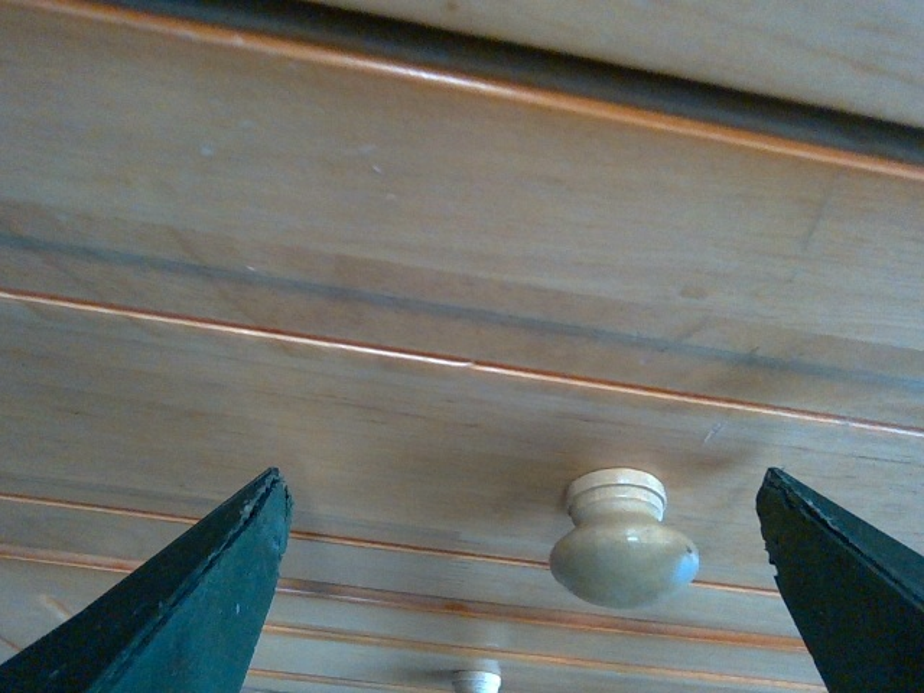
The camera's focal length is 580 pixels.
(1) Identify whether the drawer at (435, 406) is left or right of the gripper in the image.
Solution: left
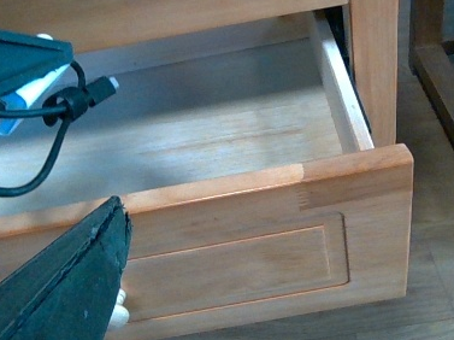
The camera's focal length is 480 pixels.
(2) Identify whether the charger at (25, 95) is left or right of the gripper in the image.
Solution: left
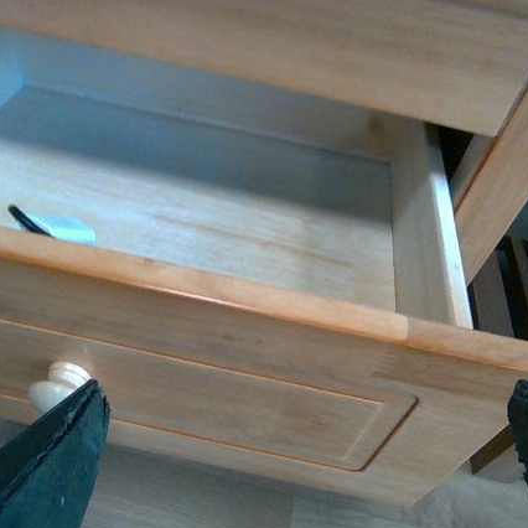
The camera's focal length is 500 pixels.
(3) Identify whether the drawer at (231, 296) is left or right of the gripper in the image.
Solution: left
